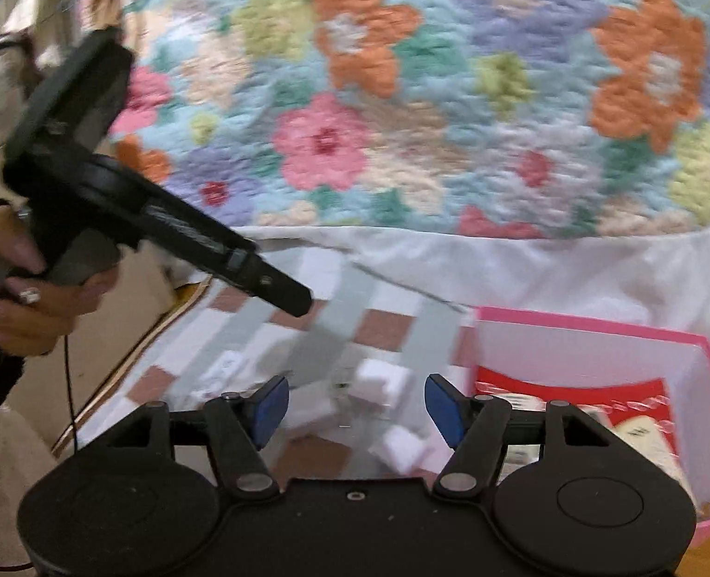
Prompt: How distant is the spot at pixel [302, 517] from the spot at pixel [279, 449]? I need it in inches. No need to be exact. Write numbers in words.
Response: thirteen inches

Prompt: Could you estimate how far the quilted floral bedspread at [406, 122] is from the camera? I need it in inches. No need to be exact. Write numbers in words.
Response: fifteen inches

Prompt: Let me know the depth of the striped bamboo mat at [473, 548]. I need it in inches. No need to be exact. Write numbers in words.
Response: not visible

